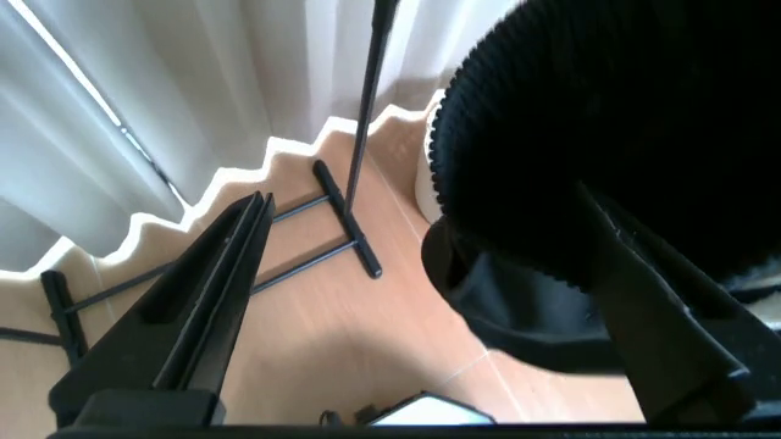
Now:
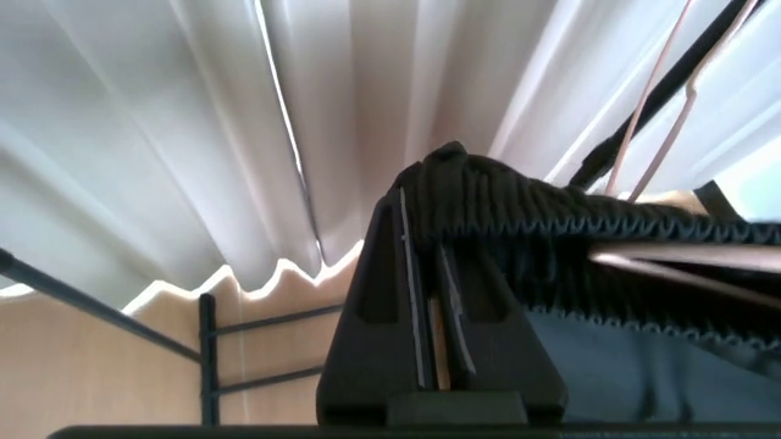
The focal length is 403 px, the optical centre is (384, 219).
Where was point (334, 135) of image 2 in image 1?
[122, 36]
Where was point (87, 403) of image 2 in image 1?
out of view
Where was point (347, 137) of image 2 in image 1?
[141, 37]
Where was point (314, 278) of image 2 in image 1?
[179, 223]
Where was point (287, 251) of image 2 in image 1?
[135, 203]
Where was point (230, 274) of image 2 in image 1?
[73, 245]
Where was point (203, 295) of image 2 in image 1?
[44, 273]
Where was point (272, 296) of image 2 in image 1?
[136, 254]
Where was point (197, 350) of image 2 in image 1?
[53, 333]
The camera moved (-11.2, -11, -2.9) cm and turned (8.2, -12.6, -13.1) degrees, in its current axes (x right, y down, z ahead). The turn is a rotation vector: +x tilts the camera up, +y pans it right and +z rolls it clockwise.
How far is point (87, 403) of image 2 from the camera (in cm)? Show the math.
Match in image 1: out of view, so can't triangulate
Depth ≈ 107.7 cm
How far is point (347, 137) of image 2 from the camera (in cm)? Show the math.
Match in image 1: (141, 37)
Lens distortion: small
With the camera's turn undone = (141, 37) rotated by (-8.2, 12.6, 13.1) degrees = (292, 81)
Parallax in y = 81 - 137 = -56 px
Pixels from centre = 81 - 219 = -138 px
Depth = (focal length * move down - pixels from centre * move ahead) / parallax = (403 * (-11) - (-138) * (-2.9)) / (-56) = (-4433 - 400.2) / (-56) = -4833.2 / (-56) = 86.3 cm
